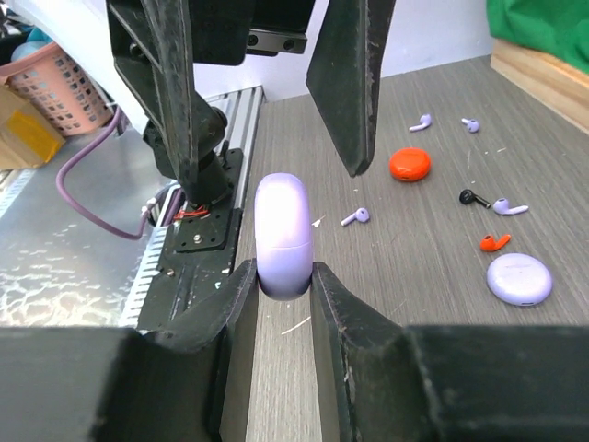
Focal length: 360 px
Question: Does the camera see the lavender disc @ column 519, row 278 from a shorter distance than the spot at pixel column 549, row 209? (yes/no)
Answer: yes

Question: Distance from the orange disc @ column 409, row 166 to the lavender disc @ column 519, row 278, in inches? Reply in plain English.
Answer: Straight-line distance, the lavender disc @ column 519, row 278 to the orange disc @ column 409, row 166: 7.1 in.

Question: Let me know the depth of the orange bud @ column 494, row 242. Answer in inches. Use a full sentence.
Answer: From the viewpoint of this photo, the orange bud @ column 494, row 242 is 13.7 in away.

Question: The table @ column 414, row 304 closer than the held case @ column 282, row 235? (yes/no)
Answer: no

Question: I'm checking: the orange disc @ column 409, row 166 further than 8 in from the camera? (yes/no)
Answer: yes

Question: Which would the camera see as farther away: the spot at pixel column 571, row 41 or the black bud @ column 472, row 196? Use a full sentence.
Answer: Depth comparison of the spot at pixel column 571, row 41 and the black bud @ column 472, row 196: the farther is the spot at pixel column 571, row 41.

